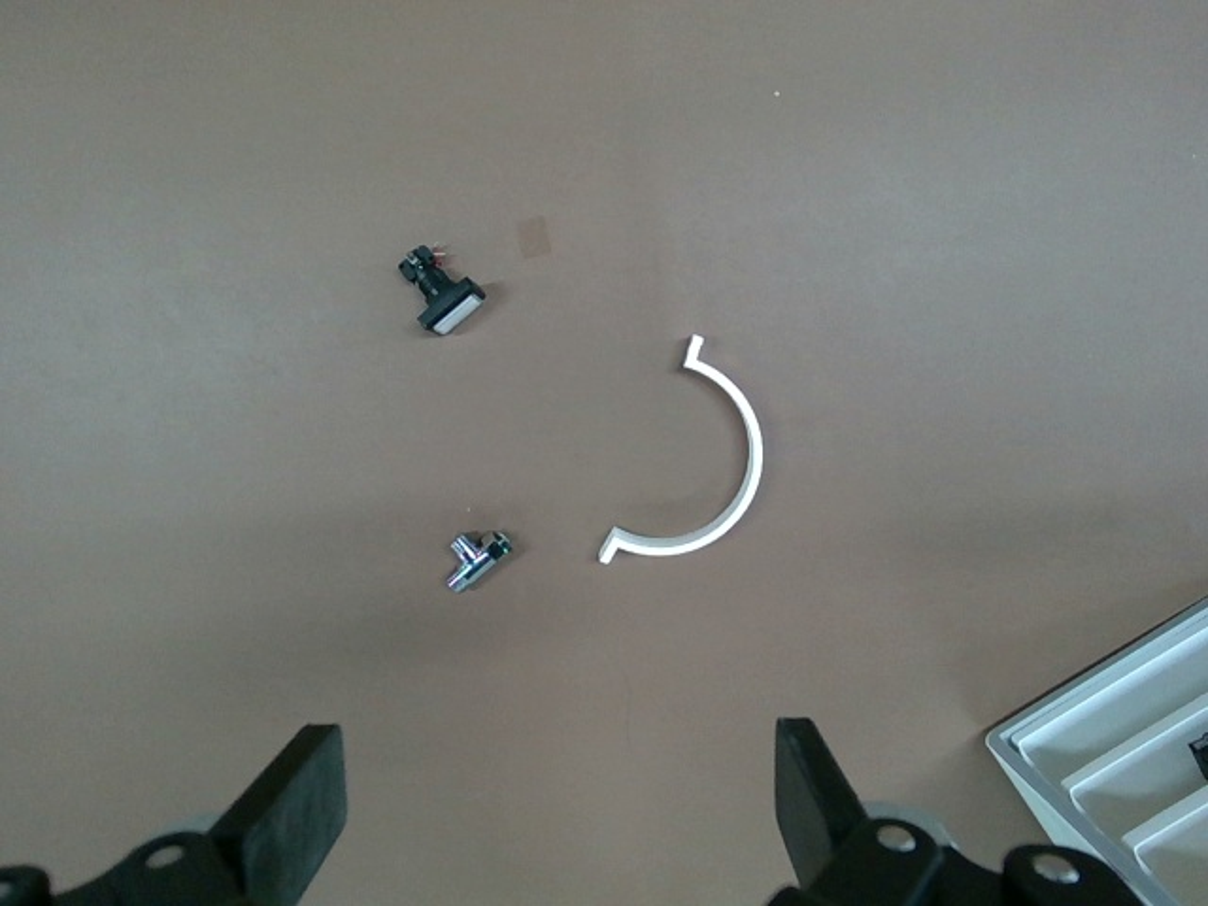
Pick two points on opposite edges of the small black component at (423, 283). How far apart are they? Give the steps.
Physical span: about 6.5 cm
Edge pixels: (400, 263), (465, 318)
Span in pixels = sqrt((465 - 400)^2 + (318 - 263)^2) = 85 px
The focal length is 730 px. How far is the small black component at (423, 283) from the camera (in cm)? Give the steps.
Distance from the camera = focal length * physical span / span in pixels = 730 * 6.5 / 85 = 55.8 cm
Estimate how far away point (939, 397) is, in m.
0.579
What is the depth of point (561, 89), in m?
0.552
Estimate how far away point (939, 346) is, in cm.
57.4
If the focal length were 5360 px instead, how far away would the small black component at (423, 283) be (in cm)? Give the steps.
Distance from the camera = focal length * physical span / span in pixels = 5360 * 6.5 / 85 = 409.9 cm
